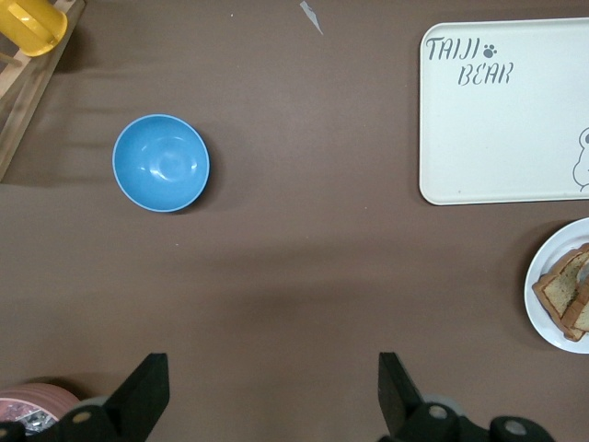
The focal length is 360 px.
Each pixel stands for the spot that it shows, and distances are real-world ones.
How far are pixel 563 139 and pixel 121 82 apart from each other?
0.68m

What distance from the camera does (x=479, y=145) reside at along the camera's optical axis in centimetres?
54.4

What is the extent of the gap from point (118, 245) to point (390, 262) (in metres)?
0.43

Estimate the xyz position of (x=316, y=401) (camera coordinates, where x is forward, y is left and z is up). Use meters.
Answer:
(0.596, -0.031, -0.297)

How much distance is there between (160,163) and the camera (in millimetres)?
531

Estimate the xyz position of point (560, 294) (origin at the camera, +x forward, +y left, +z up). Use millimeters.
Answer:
(542, -405, -106)

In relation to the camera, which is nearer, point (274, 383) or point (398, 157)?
point (398, 157)

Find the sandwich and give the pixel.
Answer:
[563, 290]

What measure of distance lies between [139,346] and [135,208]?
0.744ft

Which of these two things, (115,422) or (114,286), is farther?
(114,286)

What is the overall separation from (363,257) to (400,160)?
160 mm

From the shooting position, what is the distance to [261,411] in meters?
0.60

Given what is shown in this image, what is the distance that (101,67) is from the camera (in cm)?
52.3

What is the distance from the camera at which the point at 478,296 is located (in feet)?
1.89

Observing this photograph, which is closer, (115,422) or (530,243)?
(115,422)

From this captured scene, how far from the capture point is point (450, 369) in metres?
0.59

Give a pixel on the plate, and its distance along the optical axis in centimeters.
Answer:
(535, 309), 55.9 centimeters

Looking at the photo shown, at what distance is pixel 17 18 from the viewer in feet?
1.40

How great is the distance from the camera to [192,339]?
579mm
